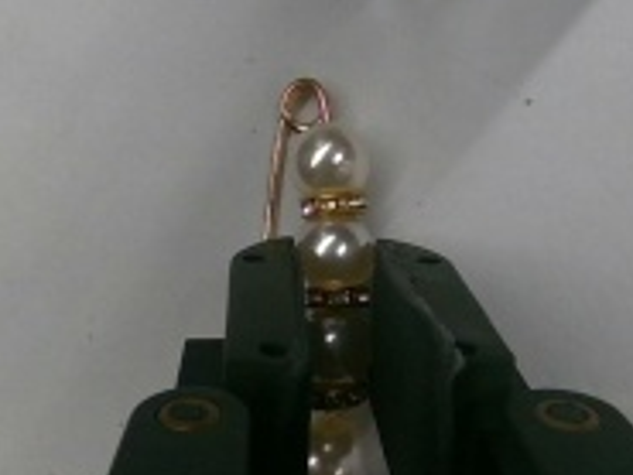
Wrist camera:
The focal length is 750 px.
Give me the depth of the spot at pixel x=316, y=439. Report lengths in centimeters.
9.7 cm.

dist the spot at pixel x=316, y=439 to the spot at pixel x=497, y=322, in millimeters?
32 mm.

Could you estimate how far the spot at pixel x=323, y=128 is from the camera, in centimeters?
11.3 cm.

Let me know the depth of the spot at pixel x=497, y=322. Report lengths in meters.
0.109 m.

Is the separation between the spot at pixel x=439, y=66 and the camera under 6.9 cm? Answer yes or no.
No.

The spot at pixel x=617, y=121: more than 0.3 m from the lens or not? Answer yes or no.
No.

